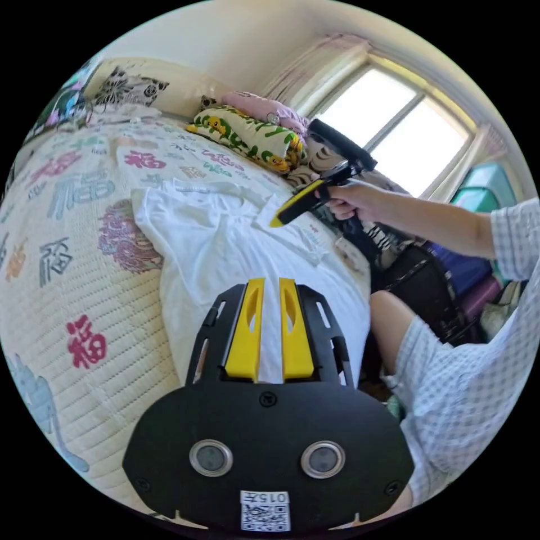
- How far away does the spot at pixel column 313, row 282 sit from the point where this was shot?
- The spot at pixel column 313, row 282 sits about 0.347 metres away.
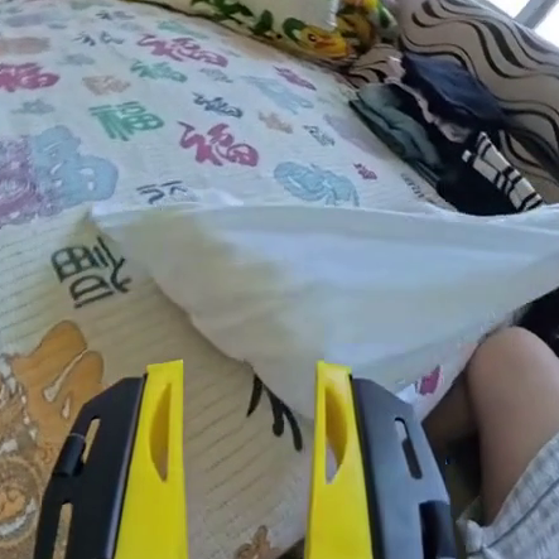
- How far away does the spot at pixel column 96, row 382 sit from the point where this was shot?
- The spot at pixel column 96, row 382 sits about 0.238 metres away.
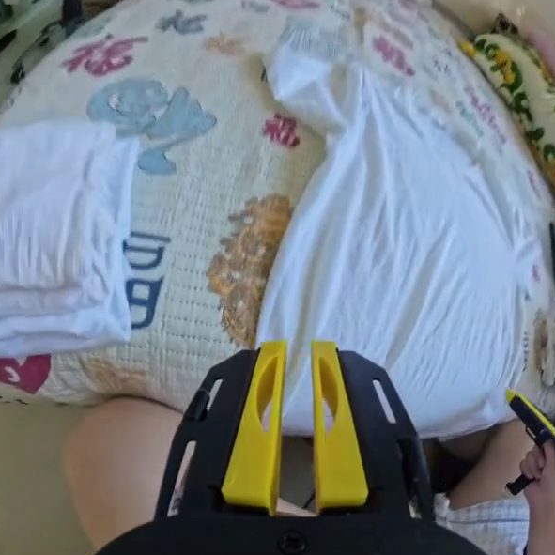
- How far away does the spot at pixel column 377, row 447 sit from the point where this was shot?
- The spot at pixel column 377, row 447 sits about 0.061 metres away.
